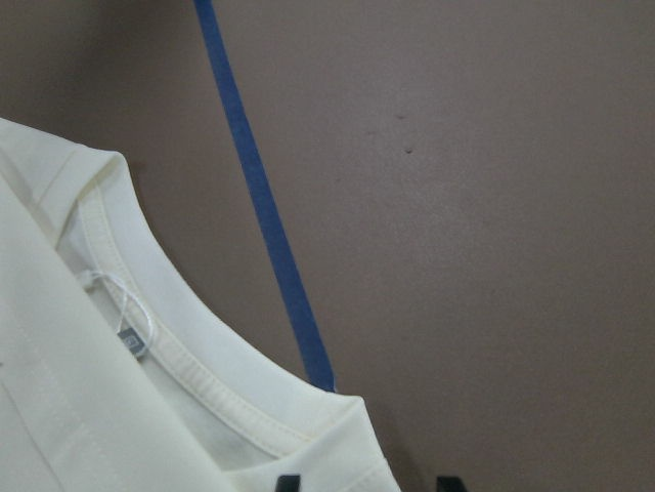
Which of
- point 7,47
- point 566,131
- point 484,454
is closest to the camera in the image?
point 484,454

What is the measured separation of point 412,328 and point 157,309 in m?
0.109

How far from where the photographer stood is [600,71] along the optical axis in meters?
0.240

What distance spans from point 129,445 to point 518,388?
0.478ft

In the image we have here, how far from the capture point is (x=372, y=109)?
0.242m

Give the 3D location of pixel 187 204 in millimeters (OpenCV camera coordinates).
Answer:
(-68, -19, 227)

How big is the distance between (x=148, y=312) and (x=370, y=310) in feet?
0.313

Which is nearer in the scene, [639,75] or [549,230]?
[549,230]

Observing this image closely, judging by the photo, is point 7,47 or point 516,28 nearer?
point 516,28

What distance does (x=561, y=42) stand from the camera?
9.86 inches

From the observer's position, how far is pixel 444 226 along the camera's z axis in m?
0.211

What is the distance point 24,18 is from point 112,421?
0.263 m

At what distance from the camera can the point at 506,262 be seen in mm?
201

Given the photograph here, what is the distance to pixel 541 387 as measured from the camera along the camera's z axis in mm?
178

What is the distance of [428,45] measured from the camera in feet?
0.845

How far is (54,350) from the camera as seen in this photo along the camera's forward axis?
0.194 metres

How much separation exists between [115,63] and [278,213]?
14.4cm

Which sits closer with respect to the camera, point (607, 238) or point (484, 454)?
point (484, 454)

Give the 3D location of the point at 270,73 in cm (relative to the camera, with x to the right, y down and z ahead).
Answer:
(-3.2, -9.3, 25.9)

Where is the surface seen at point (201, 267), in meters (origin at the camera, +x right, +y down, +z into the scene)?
(-0.057, 0.010, 0.212)

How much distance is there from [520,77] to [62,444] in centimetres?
26.4

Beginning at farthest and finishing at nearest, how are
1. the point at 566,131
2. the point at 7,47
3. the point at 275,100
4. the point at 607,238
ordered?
the point at 7,47 → the point at 275,100 → the point at 566,131 → the point at 607,238

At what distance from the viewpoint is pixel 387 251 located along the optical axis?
0.208 metres
